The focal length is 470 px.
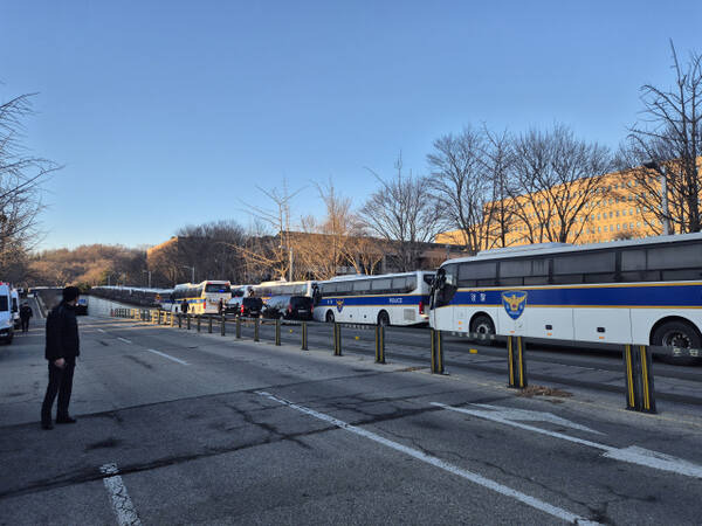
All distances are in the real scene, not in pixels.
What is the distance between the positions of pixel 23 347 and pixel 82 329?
43.4ft

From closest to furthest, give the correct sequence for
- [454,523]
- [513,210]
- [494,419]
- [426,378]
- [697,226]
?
[454,523], [494,419], [426,378], [697,226], [513,210]

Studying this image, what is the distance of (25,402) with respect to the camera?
815 cm

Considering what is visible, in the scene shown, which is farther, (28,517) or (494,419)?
(494,419)

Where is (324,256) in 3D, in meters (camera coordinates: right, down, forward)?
(-2.81, -0.69, 49.62)

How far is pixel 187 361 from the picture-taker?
13125 mm

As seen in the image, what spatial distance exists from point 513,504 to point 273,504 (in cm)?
192

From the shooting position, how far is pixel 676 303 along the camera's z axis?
11578 millimetres

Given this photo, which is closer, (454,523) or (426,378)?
(454,523)

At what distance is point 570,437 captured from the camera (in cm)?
546

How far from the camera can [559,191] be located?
33.2 m

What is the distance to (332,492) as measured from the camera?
3969 millimetres

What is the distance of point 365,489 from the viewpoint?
403cm

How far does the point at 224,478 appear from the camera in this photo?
171 inches

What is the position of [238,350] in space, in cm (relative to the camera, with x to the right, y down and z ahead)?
(-388, 300, 1599)

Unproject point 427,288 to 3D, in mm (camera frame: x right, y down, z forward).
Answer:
(4244, 1393, 25766)

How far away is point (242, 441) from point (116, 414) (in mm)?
2821

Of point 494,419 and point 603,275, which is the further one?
point 603,275

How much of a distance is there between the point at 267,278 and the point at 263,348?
164ft

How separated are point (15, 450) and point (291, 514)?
3.91 metres

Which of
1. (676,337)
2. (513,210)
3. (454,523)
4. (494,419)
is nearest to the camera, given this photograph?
(454,523)

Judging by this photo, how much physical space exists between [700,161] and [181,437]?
24288 mm

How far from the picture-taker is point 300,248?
49000 millimetres
